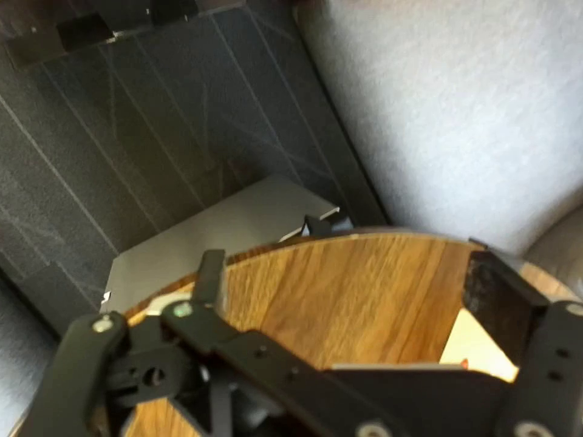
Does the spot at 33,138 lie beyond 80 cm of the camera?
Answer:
Yep.
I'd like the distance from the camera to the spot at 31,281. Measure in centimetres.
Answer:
139.2
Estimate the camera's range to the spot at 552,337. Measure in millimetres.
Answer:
103
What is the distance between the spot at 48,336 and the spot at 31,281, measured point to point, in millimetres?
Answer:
186
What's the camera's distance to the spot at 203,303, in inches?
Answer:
4.7
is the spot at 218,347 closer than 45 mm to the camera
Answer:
Nope.
